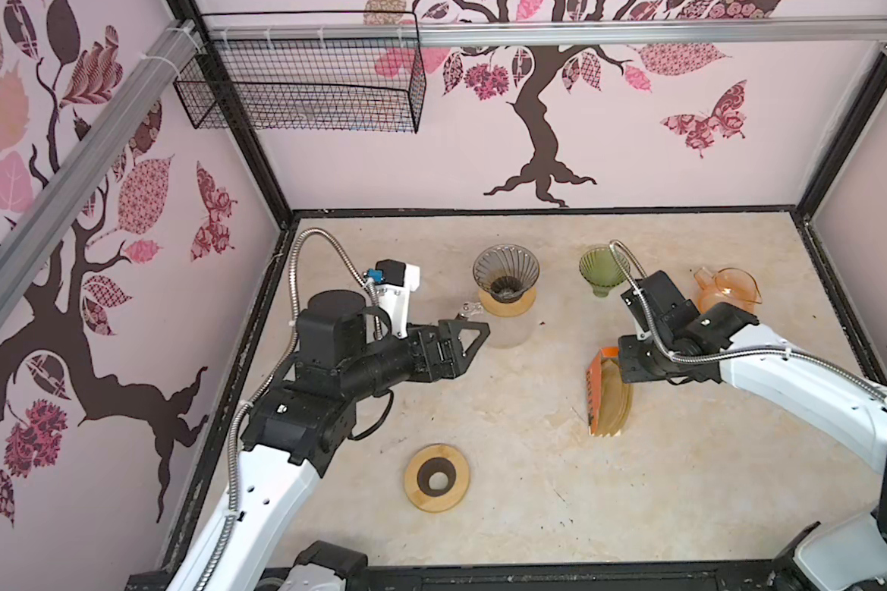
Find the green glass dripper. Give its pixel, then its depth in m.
(605, 268), 1.068 m
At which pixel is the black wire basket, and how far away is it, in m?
(251, 70), 0.959 m
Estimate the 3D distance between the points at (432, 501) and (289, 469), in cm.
39.7
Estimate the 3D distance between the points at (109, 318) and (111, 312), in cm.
0.7
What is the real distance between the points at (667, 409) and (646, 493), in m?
0.15
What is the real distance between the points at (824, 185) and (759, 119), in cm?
21.5
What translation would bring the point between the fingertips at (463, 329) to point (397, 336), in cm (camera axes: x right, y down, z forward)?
-6.7, -0.2, -8.4
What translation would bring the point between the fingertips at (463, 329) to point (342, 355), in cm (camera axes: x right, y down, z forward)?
-10.1, 0.5, -17.6
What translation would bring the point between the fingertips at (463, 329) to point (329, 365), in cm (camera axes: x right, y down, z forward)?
-11.0, 1.2, -18.9
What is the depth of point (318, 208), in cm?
126.2
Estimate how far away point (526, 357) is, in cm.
100.5
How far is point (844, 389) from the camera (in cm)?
50.0
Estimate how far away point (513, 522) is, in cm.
82.7
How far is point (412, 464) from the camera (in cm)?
86.0
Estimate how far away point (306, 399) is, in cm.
52.1
